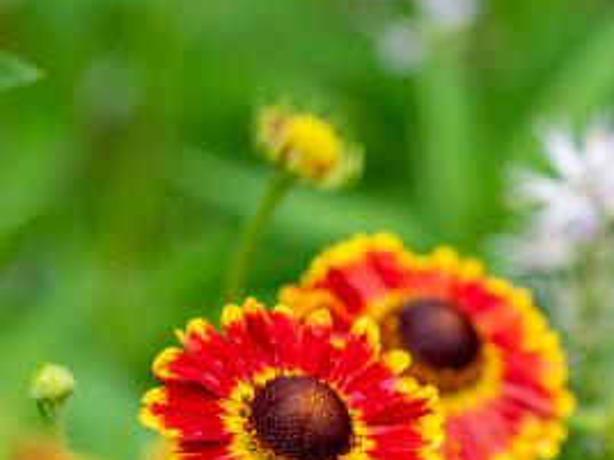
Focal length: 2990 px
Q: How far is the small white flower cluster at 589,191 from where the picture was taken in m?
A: 0.591m
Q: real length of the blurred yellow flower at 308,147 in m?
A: 0.019m
